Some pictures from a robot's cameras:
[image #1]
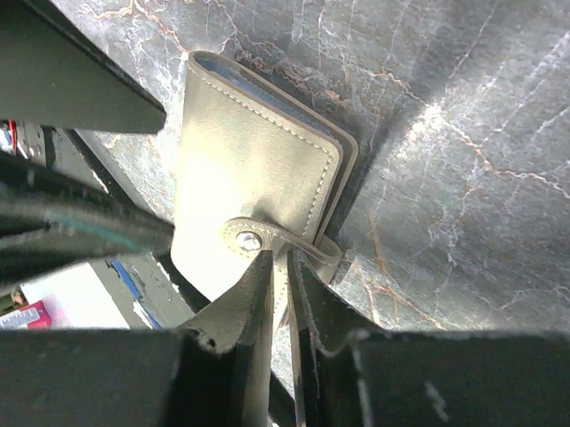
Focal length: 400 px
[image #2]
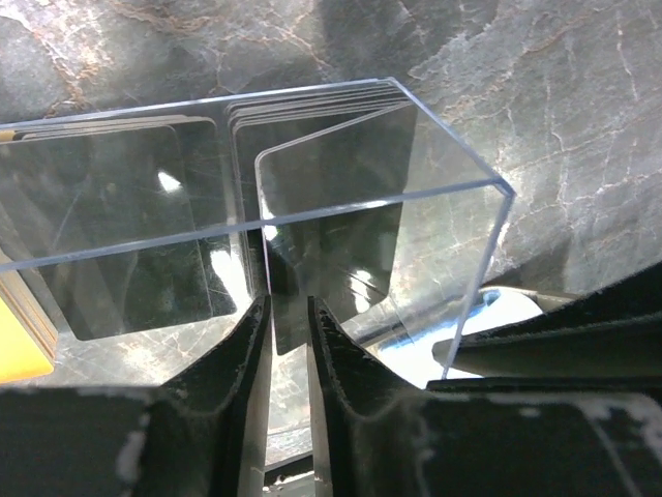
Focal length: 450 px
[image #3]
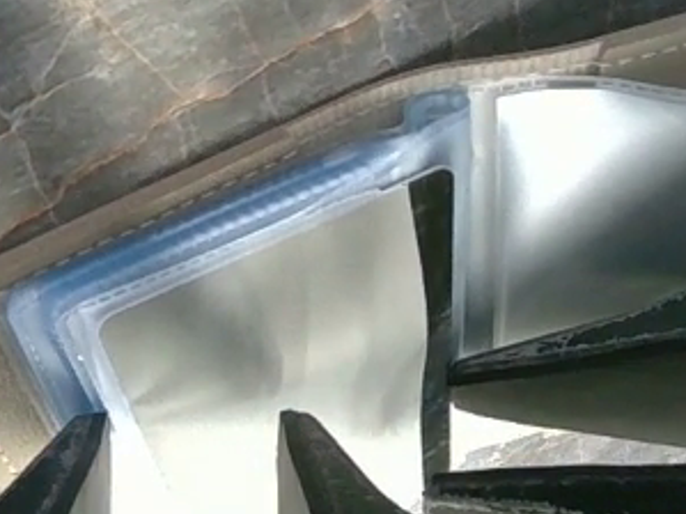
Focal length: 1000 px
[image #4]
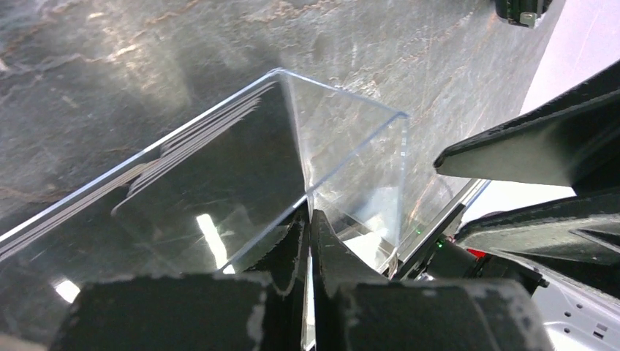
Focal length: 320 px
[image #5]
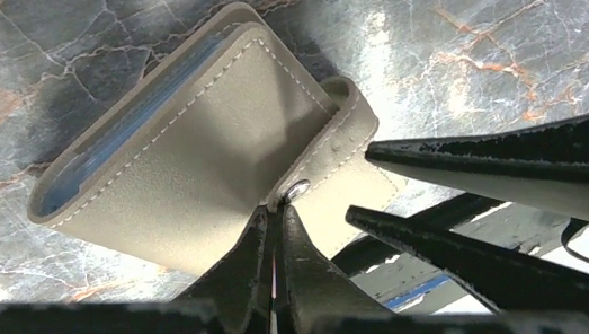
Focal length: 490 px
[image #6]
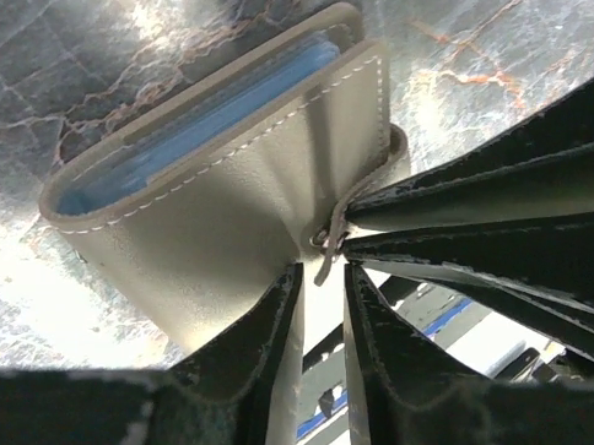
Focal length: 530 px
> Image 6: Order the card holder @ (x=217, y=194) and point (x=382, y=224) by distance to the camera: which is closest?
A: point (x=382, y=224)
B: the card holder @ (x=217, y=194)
B
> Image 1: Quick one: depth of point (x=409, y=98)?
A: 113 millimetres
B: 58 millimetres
A
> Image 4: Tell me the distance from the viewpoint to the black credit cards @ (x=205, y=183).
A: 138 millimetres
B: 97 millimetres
A
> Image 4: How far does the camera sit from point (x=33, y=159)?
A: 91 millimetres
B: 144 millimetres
A
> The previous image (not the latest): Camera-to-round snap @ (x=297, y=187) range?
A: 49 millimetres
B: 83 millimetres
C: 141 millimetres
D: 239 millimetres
C
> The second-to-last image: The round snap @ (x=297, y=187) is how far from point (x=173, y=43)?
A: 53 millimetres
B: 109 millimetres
A
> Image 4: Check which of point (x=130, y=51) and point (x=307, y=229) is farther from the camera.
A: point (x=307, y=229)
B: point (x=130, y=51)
A
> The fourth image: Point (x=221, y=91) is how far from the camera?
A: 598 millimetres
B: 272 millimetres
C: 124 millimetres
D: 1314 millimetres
C
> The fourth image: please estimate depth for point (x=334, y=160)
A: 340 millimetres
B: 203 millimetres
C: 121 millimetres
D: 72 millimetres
B
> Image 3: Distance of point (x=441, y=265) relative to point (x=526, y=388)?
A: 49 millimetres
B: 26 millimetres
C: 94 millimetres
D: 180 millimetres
B
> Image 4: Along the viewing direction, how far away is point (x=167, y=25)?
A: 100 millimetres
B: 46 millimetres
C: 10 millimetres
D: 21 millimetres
A
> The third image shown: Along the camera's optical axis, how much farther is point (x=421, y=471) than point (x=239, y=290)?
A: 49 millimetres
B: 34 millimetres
A
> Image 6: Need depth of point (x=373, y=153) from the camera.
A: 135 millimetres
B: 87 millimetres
A
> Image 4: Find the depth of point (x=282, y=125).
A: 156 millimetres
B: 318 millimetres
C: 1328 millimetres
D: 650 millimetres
A
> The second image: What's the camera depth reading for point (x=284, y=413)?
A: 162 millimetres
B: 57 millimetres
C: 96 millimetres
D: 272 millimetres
D
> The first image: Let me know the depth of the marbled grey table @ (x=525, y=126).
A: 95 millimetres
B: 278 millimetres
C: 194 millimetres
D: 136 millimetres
A
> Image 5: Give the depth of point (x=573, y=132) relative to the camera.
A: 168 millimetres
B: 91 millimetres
B
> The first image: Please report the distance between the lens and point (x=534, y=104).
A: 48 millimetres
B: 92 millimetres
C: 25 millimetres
B
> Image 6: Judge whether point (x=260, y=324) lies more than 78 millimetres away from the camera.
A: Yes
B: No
A
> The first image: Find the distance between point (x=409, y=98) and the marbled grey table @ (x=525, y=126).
31 millimetres
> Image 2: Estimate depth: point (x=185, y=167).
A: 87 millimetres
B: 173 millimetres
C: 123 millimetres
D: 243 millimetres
C
